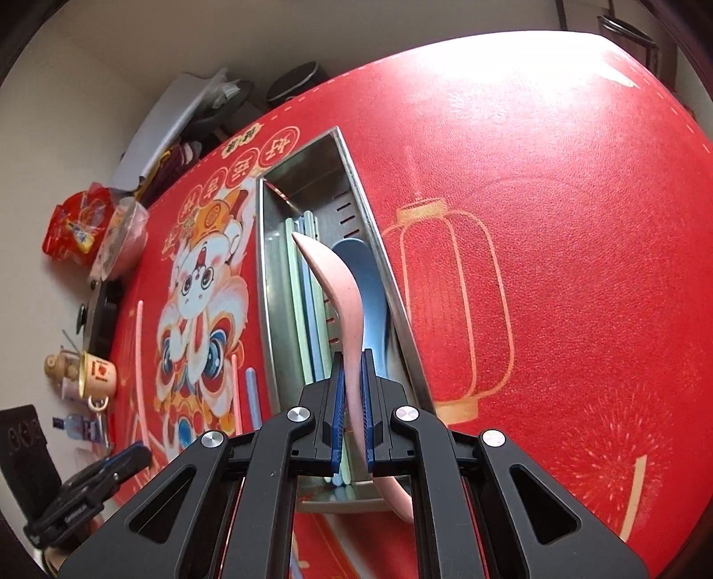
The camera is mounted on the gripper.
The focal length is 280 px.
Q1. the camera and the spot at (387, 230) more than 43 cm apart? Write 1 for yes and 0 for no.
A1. 0

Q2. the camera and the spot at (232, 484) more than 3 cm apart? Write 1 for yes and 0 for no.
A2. 1

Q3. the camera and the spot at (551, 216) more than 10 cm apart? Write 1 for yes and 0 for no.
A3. 1

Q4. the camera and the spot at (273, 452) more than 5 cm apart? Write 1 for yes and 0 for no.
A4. 1

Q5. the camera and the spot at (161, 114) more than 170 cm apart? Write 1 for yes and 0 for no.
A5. 0

